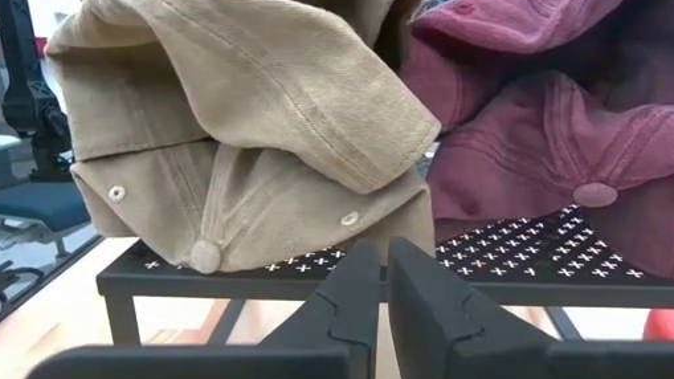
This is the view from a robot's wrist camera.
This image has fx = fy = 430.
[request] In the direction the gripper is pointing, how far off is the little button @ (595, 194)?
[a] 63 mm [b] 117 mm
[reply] b
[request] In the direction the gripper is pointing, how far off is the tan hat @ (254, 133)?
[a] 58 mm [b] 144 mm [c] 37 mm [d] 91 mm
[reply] d
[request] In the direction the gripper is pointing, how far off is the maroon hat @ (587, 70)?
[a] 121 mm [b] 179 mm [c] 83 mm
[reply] b
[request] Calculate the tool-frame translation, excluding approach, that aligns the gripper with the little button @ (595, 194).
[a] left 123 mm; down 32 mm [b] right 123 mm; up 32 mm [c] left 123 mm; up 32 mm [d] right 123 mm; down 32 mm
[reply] d
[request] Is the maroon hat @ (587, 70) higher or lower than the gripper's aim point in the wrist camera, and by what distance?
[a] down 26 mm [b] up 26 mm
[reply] b
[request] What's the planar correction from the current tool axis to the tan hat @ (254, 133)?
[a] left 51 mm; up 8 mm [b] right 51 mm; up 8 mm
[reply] a
